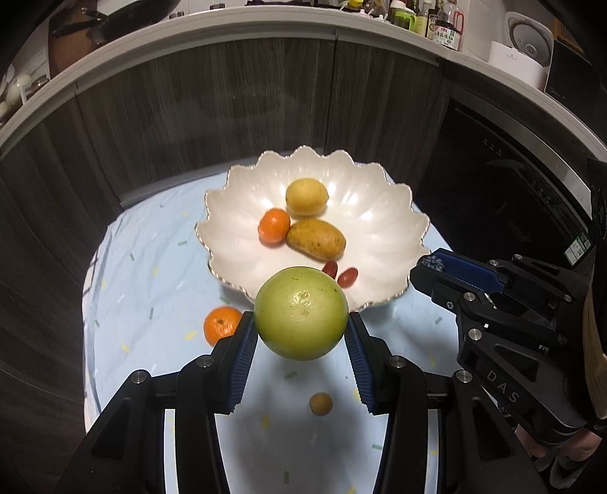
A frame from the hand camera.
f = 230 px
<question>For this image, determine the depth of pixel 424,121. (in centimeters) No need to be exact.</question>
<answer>60</answer>
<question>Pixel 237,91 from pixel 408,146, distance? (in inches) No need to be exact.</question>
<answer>23</answer>
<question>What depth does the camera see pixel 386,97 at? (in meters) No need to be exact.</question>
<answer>0.50</answer>
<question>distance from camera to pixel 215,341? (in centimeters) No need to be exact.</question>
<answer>21</answer>
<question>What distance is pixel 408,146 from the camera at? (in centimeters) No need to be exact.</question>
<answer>67</answer>
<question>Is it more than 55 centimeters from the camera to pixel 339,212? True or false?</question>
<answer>False</answer>
